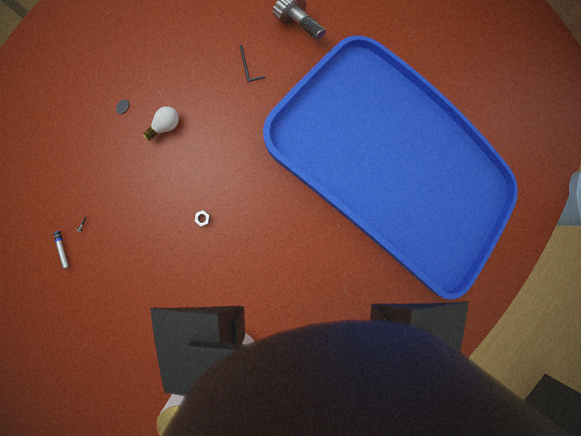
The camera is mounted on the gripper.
[request] What is the distance between the camera and the tray at [395, 162]?
[reply] 25.0 cm
[request] How far back from the lens is the surface at [152, 154]?
[reply] 24.7 cm
[request] What's the camera depth reading for the hex key at [246, 68]?
[reply] 24.8 cm
[request] What's the camera depth reading for the bulb at [162, 122]?
[reply] 22.5 cm
[request] How far is the battery at [61, 249] from me, looking through this camera?
[reply] 23.3 cm
